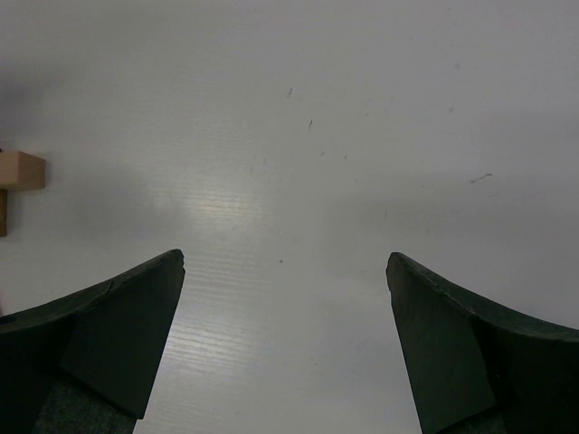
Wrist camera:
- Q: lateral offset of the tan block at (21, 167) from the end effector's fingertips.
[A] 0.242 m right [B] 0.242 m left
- B
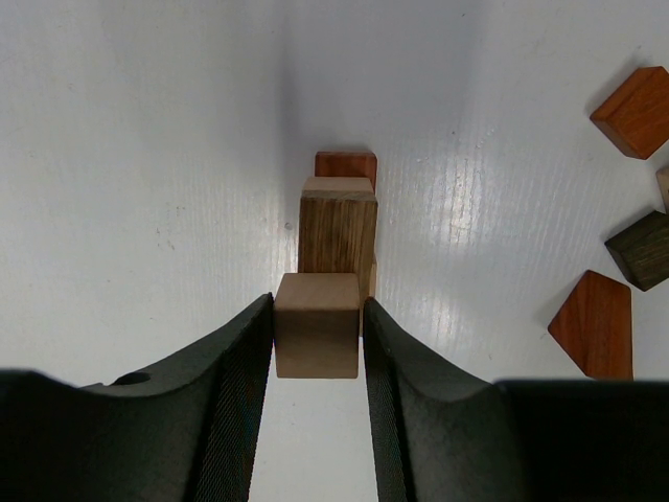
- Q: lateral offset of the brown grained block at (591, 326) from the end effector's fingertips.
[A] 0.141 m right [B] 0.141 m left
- A
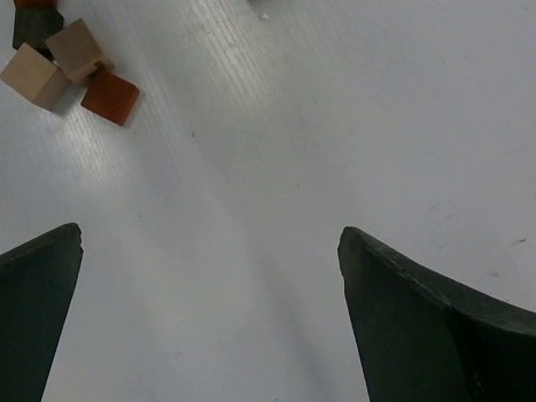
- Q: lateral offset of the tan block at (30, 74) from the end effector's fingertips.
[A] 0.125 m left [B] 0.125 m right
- A
